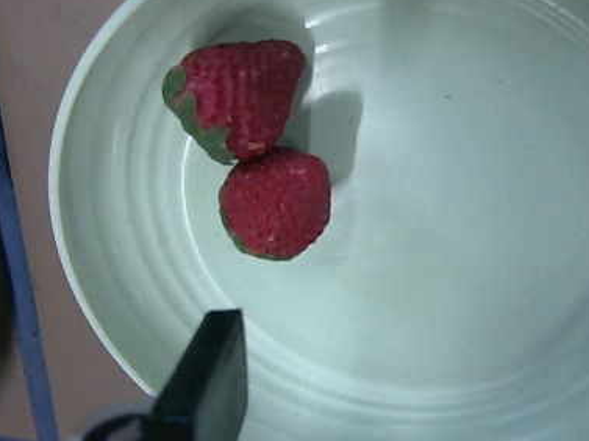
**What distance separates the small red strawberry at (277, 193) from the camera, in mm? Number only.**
198

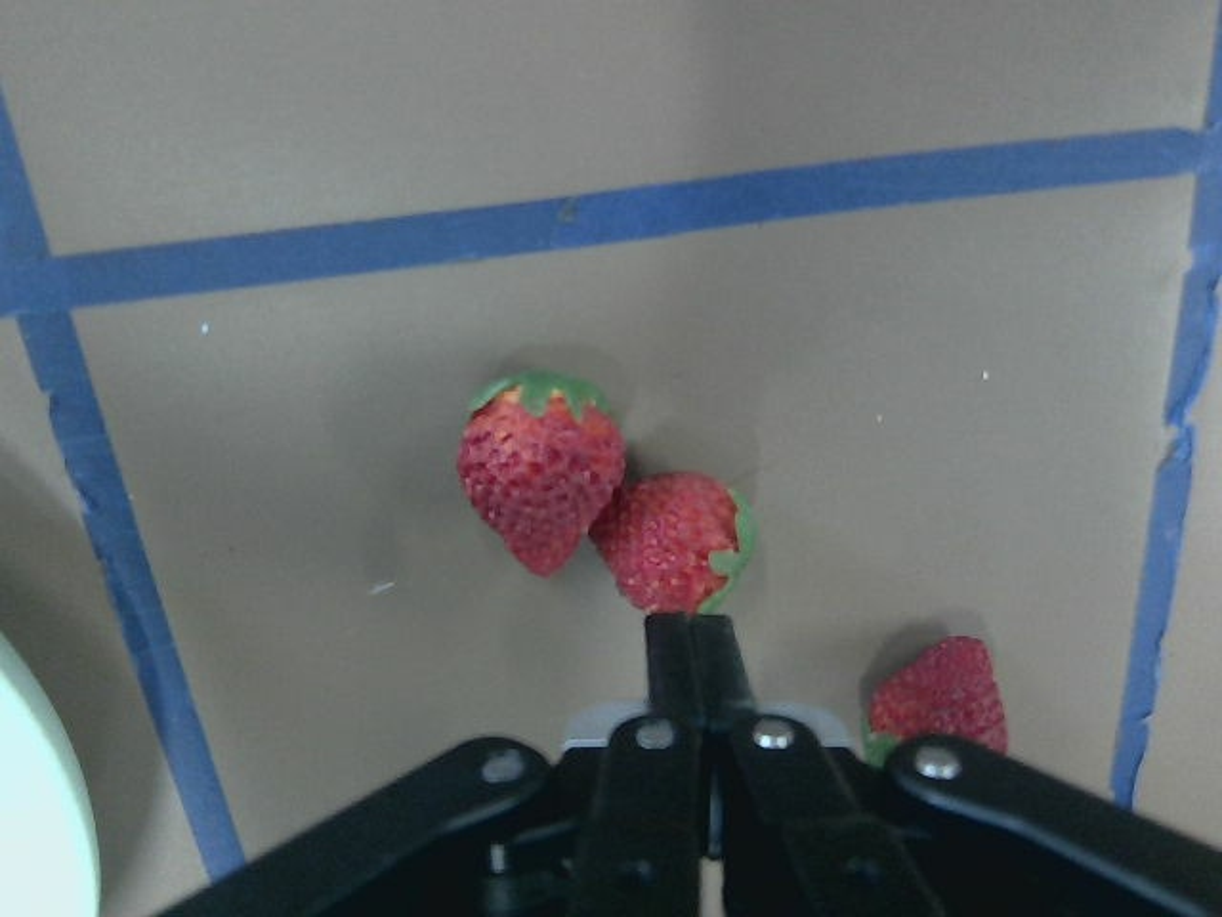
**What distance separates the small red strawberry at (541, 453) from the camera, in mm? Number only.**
169

